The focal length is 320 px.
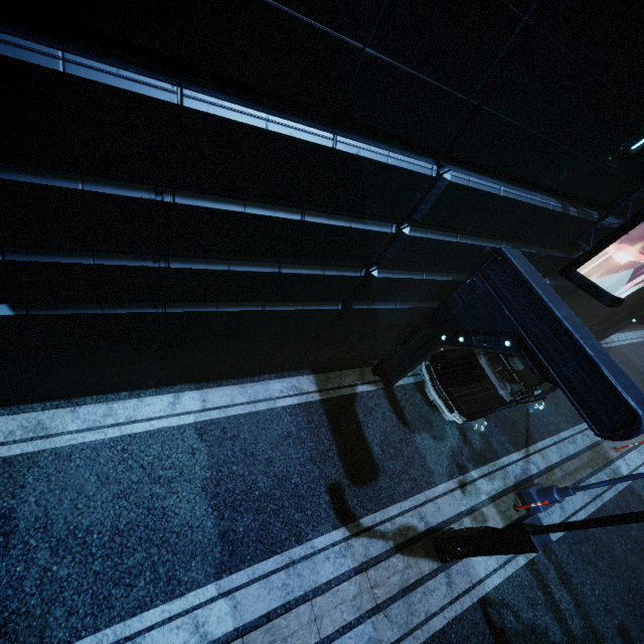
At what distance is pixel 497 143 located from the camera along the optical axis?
433 cm

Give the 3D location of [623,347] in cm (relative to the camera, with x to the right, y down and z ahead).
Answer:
(1714, 146, 1831)

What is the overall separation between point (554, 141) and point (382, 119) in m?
2.95

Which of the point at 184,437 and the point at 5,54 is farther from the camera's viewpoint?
the point at 184,437

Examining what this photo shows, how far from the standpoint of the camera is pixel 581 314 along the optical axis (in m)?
12.5

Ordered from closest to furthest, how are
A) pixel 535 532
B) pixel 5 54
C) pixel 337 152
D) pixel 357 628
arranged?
pixel 5 54
pixel 337 152
pixel 535 532
pixel 357 628

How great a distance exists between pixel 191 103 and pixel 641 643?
1427cm

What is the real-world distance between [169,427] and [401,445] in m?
5.71

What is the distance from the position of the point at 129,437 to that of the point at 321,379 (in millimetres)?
4533

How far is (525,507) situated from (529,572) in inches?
55.2

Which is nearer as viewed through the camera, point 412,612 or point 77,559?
point 77,559

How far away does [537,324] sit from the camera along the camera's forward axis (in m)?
5.67

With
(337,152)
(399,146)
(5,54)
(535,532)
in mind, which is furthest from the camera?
(535,532)

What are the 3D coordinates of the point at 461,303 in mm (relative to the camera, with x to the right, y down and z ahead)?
(2998, -400, 6926)

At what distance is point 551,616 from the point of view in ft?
24.4

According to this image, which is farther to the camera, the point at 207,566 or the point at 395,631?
the point at 395,631

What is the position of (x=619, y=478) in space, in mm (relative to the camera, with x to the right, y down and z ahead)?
(6763, 3559, 7324)

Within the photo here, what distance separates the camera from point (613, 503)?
10477mm

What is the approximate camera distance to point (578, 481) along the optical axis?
10461 mm

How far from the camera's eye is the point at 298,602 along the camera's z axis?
5.76m

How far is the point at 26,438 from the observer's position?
5566mm

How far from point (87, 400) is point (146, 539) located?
2.80 meters

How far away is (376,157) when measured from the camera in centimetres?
367
